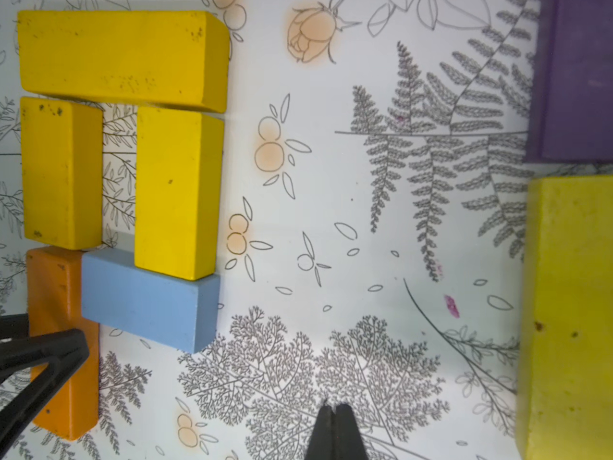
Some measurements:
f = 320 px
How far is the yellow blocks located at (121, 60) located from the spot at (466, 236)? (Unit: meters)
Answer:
0.145m
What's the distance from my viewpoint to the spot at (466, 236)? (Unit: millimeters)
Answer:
111mm
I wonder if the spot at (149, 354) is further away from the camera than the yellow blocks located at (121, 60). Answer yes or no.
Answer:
yes
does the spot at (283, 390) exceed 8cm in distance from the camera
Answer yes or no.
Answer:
yes
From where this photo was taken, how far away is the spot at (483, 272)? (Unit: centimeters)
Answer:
11.0cm
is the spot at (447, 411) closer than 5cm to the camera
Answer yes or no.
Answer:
no
